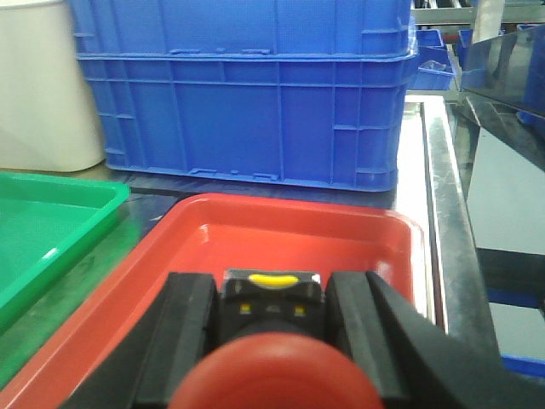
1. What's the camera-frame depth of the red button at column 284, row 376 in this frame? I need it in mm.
70 millimetres from the camera.
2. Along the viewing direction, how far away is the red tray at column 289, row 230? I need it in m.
The camera is 0.448 metres from the red tray at column 289, row 230.
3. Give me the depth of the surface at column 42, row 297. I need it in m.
The depth is 0.385 metres.
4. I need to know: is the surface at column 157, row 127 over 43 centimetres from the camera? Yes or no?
yes
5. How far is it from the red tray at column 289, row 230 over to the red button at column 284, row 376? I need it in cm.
~37.9 centimetres
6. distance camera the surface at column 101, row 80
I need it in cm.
It's about 54.8 centimetres away.
